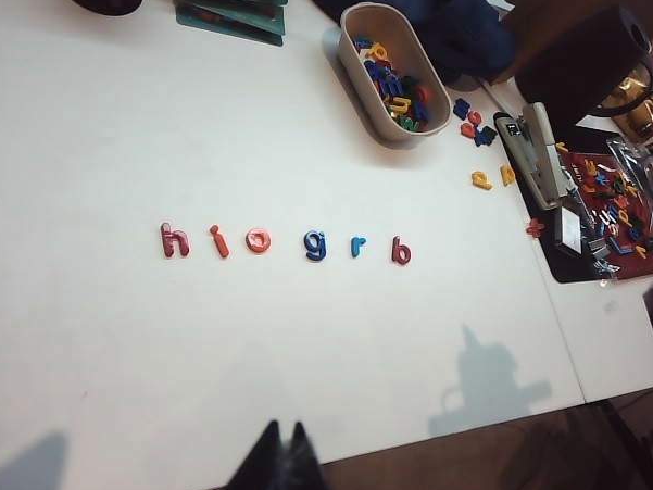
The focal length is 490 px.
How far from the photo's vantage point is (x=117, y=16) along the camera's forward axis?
523 mm

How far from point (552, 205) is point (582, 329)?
0.187 m

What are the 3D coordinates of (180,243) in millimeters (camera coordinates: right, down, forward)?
(-133, -1, 454)

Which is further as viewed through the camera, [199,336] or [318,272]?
[318,272]

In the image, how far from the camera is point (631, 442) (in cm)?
164.4

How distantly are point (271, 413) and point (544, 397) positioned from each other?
35.1 centimetres

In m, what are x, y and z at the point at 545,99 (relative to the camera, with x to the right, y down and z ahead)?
(0.369, -0.245, 0.827)

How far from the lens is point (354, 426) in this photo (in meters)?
0.466

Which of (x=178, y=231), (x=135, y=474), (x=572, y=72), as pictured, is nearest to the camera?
(x=135, y=474)

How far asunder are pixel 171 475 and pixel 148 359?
0.091m

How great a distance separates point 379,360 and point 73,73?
0.410m

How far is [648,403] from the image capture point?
174.7 cm

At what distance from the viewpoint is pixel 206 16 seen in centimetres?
57.5

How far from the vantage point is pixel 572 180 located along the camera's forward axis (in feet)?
2.541

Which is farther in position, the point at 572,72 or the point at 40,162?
the point at 572,72

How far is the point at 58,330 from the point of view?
384 millimetres

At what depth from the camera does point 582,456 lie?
1.564 m

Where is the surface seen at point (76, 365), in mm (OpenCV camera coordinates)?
(-190, 92, 381)

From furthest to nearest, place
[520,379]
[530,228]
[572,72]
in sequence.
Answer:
[572,72], [530,228], [520,379]

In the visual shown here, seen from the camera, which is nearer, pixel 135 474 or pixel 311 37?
pixel 135 474

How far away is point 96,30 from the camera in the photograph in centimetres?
50.3

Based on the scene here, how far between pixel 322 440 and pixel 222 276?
17.5cm

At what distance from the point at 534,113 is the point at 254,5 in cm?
42.3
